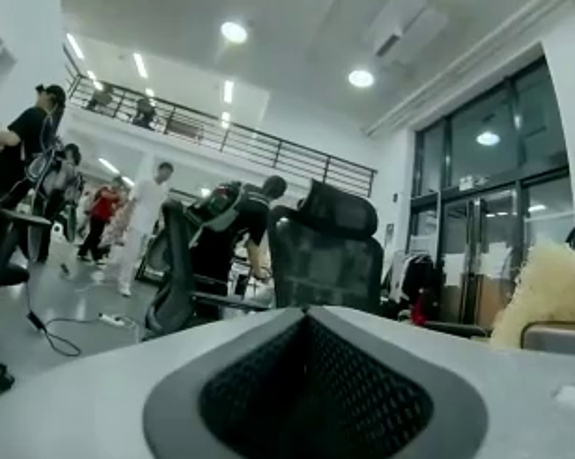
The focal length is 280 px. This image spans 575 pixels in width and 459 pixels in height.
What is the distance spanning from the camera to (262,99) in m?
5.988

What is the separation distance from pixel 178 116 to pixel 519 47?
6.566 m

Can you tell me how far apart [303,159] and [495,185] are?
3892 millimetres

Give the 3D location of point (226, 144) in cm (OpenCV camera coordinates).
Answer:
(-133.8, -180.9, 586.9)

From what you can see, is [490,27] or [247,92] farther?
[247,92]

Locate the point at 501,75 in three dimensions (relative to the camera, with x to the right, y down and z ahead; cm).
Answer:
(353.6, -237.7, 344.2)

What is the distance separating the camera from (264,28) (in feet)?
16.191

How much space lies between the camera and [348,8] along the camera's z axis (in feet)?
13.381

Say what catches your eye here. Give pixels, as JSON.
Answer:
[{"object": "sponge", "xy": [566, 293]}]

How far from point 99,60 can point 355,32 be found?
5.774 meters

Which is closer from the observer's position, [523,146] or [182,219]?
[182,219]

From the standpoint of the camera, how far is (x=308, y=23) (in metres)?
4.630

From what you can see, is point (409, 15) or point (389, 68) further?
point (389, 68)

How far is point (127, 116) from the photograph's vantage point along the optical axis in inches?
208.62

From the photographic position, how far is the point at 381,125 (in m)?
6.016

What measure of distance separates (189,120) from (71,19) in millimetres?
3967

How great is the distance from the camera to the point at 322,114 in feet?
20.402

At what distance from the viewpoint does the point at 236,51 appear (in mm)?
5439
